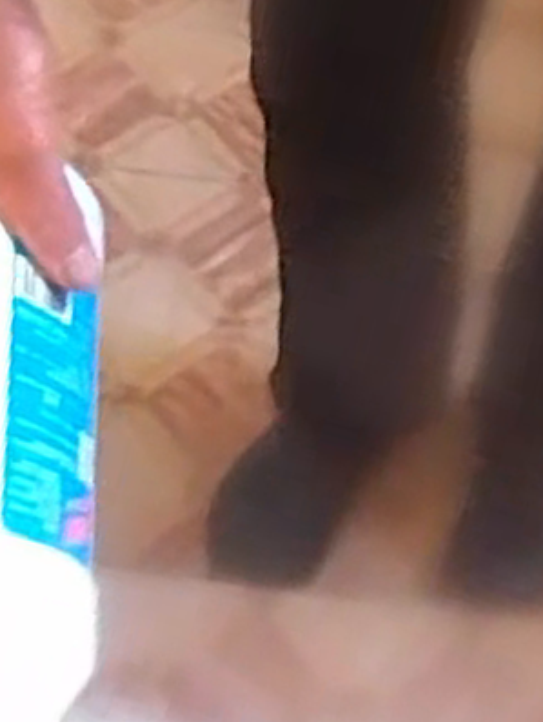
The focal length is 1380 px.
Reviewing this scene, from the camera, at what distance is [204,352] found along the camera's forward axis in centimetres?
137.2

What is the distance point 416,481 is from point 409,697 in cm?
24.4

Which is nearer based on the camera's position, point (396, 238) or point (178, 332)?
point (396, 238)

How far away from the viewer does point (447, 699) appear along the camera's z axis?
877mm

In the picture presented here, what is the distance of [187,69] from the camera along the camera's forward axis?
1365 millimetres

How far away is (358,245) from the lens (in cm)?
74.7

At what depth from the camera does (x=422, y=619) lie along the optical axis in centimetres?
91.7

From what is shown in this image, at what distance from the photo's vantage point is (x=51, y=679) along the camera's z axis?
0.453m

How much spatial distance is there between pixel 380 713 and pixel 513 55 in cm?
41.3

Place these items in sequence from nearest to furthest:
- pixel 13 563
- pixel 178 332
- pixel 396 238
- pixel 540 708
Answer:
pixel 13 563, pixel 396 238, pixel 540 708, pixel 178 332

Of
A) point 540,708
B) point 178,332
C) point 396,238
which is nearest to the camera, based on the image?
point 396,238

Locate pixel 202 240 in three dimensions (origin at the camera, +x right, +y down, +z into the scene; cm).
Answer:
(-6.8, -12.0, 138.0)

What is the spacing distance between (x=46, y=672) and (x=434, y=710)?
0.472m

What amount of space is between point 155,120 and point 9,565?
3.158ft

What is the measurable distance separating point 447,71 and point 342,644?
0.382 m

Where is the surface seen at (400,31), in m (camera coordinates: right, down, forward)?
(0.066, -0.168, 0.711)

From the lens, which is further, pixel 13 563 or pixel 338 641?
pixel 338 641

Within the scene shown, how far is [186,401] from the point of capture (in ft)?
4.470

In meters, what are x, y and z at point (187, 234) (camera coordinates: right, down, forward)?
(-0.082, -0.125, 1.376)

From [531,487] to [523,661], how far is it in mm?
118

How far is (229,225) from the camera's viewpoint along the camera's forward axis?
4.552 ft

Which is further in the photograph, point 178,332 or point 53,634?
point 178,332

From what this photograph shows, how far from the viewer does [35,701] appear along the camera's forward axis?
1.460 ft
